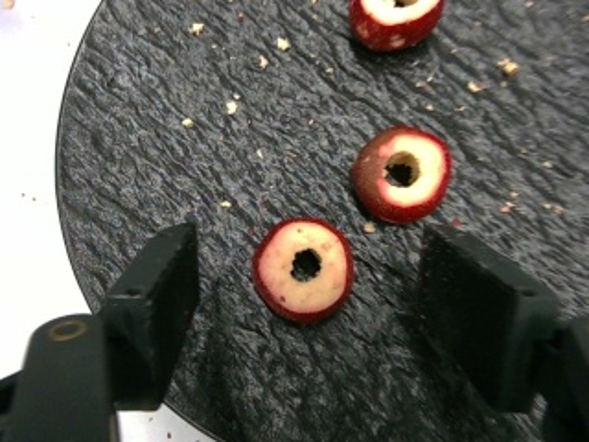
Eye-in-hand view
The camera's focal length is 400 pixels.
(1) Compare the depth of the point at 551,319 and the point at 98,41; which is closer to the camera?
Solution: point at 551,319
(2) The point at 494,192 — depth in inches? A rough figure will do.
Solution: 5
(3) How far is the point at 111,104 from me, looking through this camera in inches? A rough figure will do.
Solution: 5
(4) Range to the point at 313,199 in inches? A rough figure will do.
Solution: 5
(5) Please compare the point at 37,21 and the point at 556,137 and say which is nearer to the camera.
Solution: point at 556,137
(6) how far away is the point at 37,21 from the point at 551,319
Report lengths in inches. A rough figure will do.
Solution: 8
